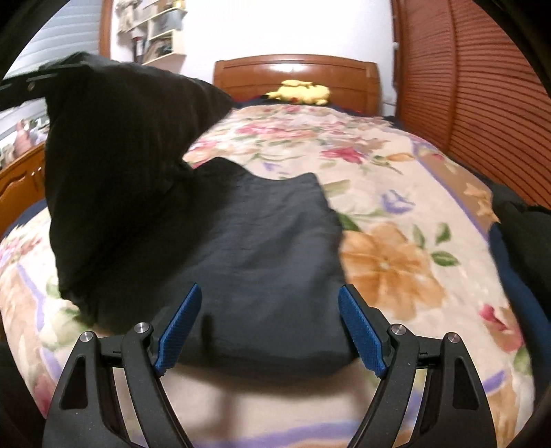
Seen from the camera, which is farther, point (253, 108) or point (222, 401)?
point (253, 108)

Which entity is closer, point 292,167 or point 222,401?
point 222,401

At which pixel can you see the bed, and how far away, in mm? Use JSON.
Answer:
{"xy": [396, 207], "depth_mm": 324}

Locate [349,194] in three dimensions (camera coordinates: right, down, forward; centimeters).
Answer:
(14.3, -6.2, 35.8)

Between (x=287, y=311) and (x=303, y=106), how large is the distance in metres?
1.532

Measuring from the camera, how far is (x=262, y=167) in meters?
0.480

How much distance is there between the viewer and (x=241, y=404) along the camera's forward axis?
0.378 ft

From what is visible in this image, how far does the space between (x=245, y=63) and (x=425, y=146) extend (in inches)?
66.30

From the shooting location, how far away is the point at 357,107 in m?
1.418

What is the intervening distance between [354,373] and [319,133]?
2.826 ft

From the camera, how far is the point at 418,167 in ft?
1.417

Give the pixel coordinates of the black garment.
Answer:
(262, 262)

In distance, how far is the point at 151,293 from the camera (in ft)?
0.457

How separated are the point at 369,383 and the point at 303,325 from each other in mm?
81

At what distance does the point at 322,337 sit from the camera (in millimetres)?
106

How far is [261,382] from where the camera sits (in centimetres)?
13.1

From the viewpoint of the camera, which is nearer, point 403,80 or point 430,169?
point 430,169

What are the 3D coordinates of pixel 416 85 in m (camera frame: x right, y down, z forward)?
(0.890, -0.872, 0.830)

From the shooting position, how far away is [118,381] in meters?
0.110
